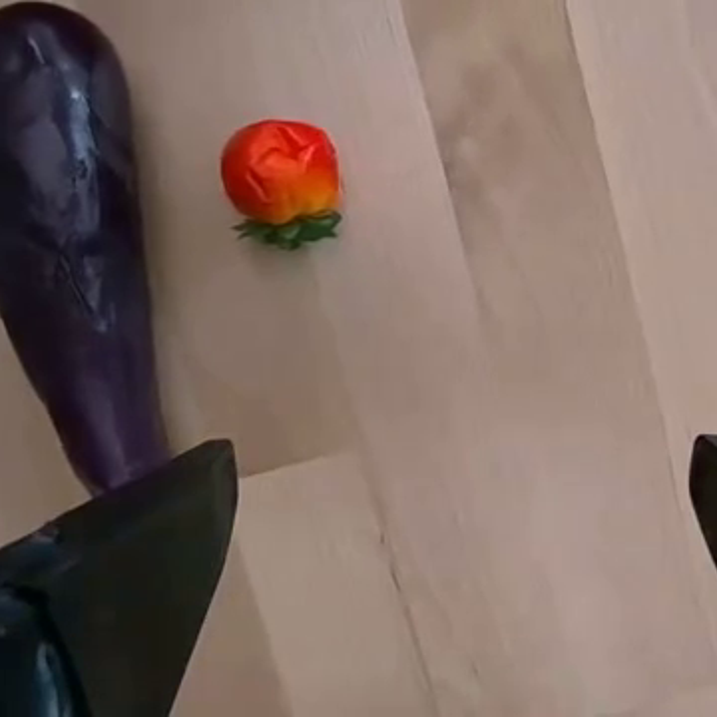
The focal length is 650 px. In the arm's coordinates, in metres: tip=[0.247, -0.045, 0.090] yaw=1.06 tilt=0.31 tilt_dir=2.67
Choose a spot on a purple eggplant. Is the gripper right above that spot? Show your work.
Purple eggplant: pixel (64, 238)
Spot straight below the gripper: (438, 401)
Gap right in the image ≈ -0.098 m
Gap up in the image ≈ 0.047 m
Image right, in the arm's axes = (cos(yaw), sin(yaw)) = (cos(1.06), sin(1.06)) = (0.489, 0.872)
Image up, in the arm's axes = (-sin(yaw), cos(yaw)) = (-0.872, 0.489)
Move = gap right × image right + gap up × image up = -0.098 × (0.489, 0.872) + 0.047 × (-0.872, 0.489) = (-0.089, -0.062) m
New position = tip + move = (0.247, -0.045) + (-0.089, -0.062) = (0.158, -0.107) m
Distance to move = √((-0.089)² + (-0.062)²) = 0.108 m
Lined up (within 0.02 m)? 0.108 ≥ 0.02, so no
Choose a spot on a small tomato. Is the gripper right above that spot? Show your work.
Small tomato: pixel (281, 178)
Spot straight below the gripper: (438, 401)
Gap right in the image ≈ -0.042 m
Gap up in the image ≈ 0.062 m
Image right, in the arm's axes = (cos(yaw), sin(yaw)) = (cos(1.06), sin(1.06)) = (0.489, 0.872)
Image up, in the arm's axes = (-sin(yaw), cos(yaw)) = (-0.872, 0.489)
Move = gap right × image right + gap up × image up = -0.042 × (0.489, 0.872) + 0.062 × (-0.872, 0.489) = (-0.075, -0.006) m
New position = tip + move = (0.247, -0.045) + (-0.075, -0.006) = (0.172, -0.051) m
Distance to move = √((-0.075)² + (-0.006)²) = 0.075 m
Lined up (within 0.02 m)? 0.075 ≥ 0.02, so no
